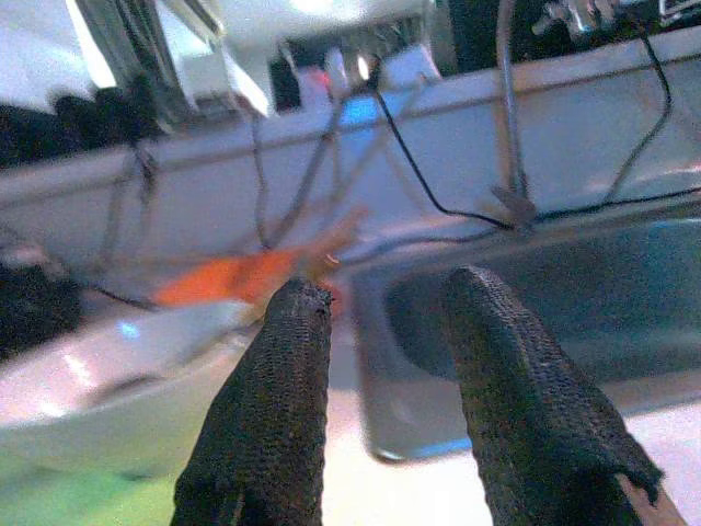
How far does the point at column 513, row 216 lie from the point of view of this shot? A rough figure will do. 61 centimeters
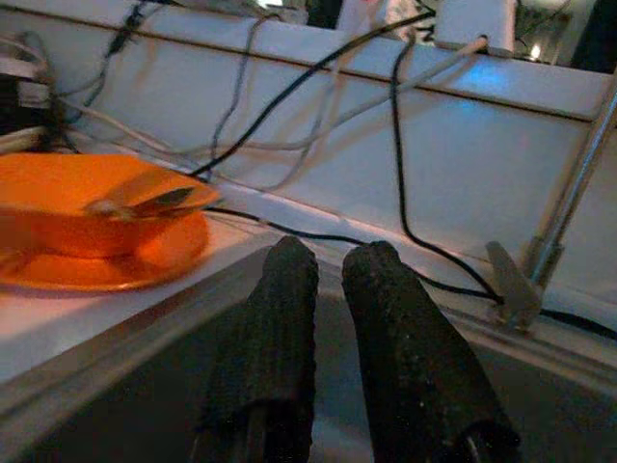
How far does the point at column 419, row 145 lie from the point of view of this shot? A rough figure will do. 40 centimeters
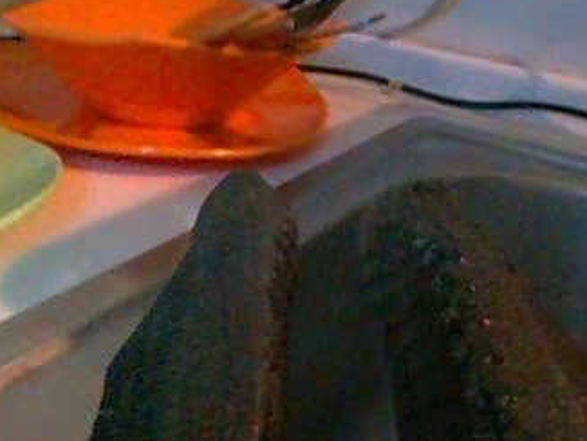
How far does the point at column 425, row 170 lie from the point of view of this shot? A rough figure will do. 41 centimeters
